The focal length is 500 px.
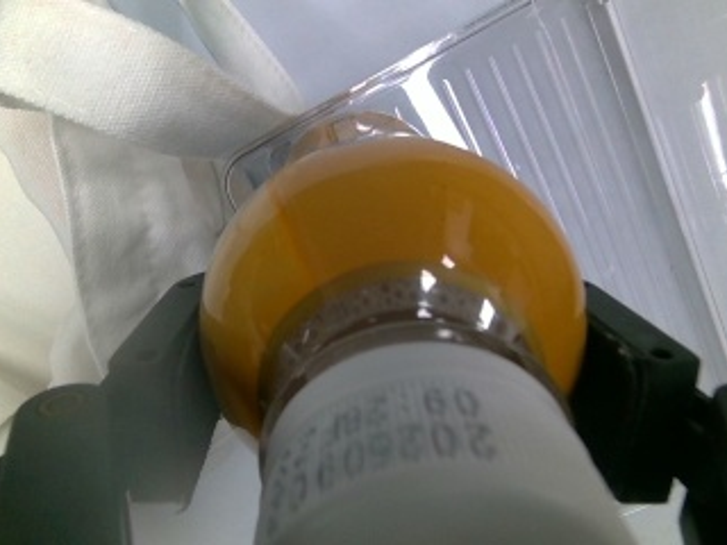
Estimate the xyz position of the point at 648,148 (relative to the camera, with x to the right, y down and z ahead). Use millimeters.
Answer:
(121, -53, 216)

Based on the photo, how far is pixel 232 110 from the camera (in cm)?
11.7

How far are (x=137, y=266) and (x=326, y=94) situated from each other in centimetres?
10.9

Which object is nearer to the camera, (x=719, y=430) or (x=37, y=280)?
(x=719, y=430)

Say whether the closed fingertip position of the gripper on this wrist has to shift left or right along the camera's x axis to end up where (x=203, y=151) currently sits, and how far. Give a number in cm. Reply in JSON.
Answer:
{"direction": "left", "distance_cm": 4.2}

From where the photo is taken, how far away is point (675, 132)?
0.21 meters

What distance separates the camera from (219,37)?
7.37 inches

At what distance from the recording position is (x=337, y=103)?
0.21 m

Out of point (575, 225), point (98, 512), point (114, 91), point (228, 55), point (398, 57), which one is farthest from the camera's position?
point (575, 225)

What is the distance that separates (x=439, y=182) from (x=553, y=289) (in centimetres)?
2.5

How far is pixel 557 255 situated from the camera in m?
0.08

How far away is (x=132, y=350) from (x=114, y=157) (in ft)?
0.28

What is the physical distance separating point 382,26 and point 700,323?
0.655 feet

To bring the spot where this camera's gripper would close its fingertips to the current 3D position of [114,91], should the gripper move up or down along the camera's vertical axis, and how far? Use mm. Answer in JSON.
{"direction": "up", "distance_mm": 43}

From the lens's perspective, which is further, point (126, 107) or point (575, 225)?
point (575, 225)

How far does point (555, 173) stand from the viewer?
0.22 meters

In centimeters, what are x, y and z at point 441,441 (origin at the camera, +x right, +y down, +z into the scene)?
(0.7, 1.6, 4.7)

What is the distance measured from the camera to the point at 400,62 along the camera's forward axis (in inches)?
7.98

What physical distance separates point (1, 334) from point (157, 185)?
5.58 inches

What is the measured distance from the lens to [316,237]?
7.2cm

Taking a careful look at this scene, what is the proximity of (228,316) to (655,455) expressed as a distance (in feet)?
0.22

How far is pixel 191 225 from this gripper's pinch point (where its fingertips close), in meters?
0.08

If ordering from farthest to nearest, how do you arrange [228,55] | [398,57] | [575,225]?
[575,225]
[398,57]
[228,55]

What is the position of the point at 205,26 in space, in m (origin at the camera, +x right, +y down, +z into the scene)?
(-0.063, -0.098, 0.192)

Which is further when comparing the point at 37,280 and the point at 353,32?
the point at 37,280

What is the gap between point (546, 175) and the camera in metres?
0.22

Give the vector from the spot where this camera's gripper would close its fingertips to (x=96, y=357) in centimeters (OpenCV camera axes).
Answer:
(-7.9, 1.8, 2.5)
